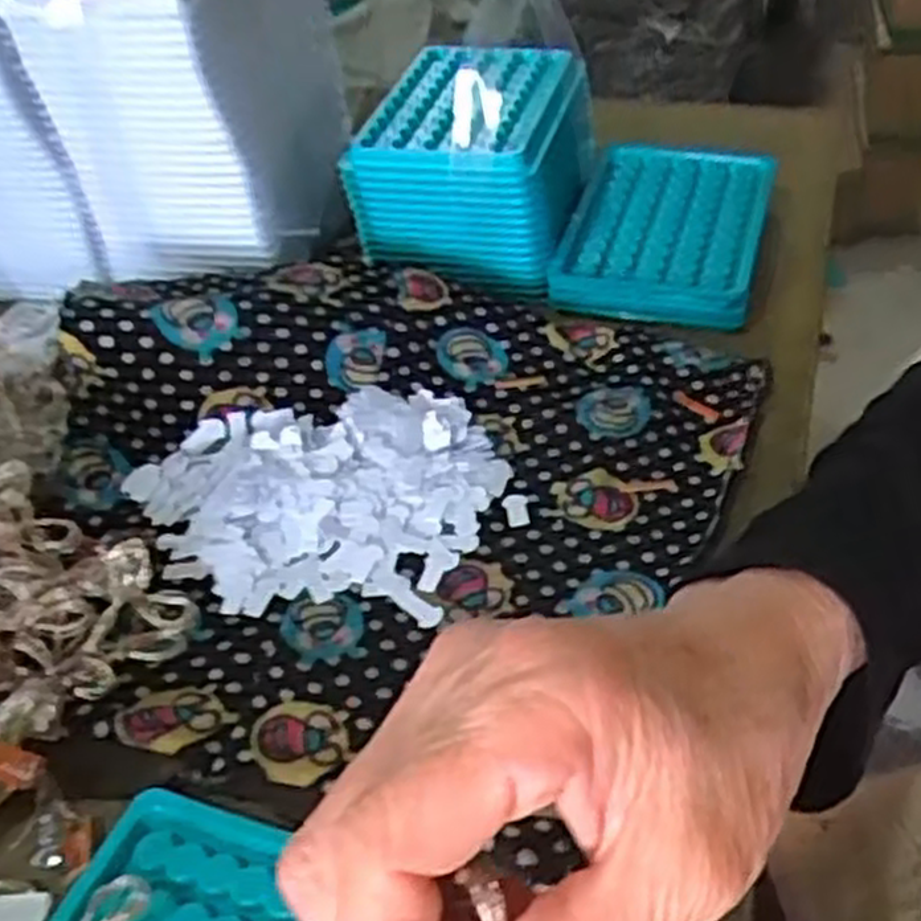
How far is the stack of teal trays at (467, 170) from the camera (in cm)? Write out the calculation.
Endpoints: (339, 168), (595, 168)
Real size: about 13.0 cm
Size in the image = 595 - 339 = 256 px
Focal length: about 1050 px
Distance from the camera = focal length * real size / size in the image = 1050 * 13.0 / 256 = 53.3 cm
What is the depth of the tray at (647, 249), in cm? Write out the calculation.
Endpoints: (556, 247), (761, 247)
Real size: about 10.5 cm
Size in the image = 761 - 556 = 205 px
Distance from the camera = focal length * real size / size in the image = 1050 * 10.5 / 205 = 53.8 cm
